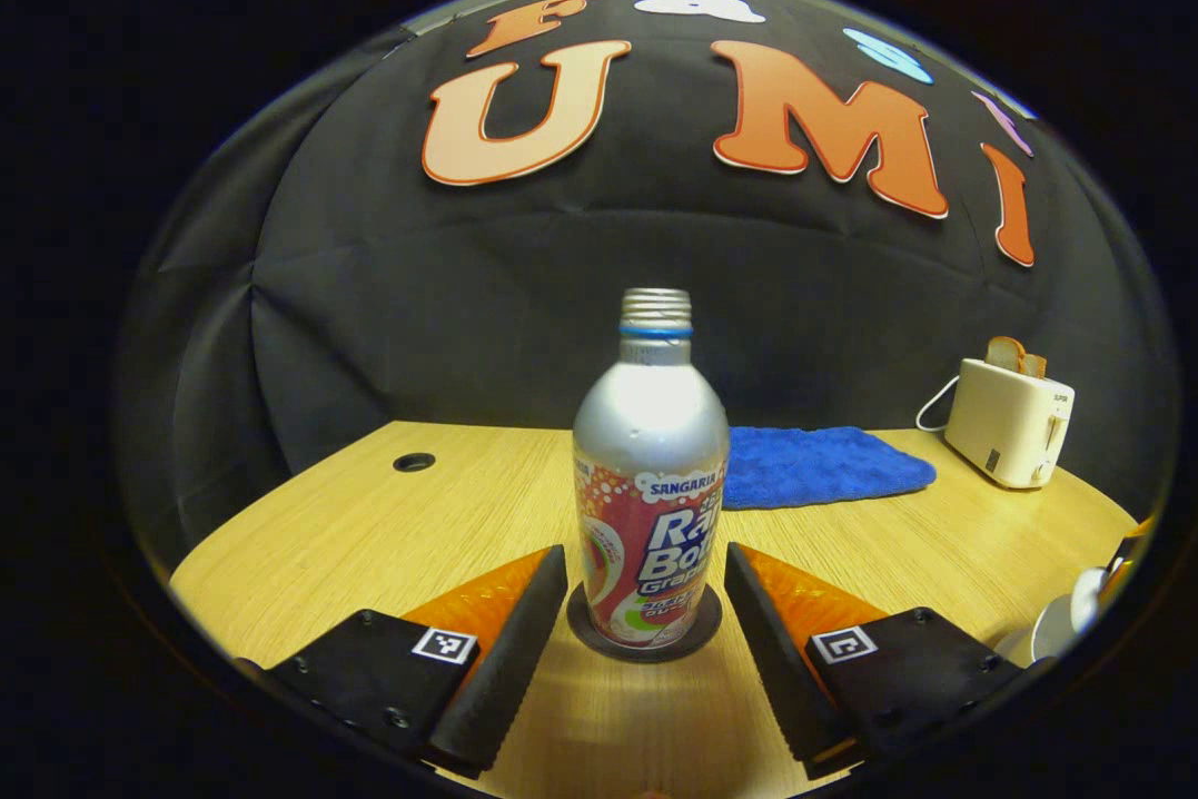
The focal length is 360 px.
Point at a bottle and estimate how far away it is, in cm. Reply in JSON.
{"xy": [650, 500], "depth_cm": 11.1}
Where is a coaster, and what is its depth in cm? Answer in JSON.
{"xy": [645, 652], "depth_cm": 14.8}
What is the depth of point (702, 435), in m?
0.110
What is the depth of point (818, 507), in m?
0.294
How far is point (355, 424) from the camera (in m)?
0.435
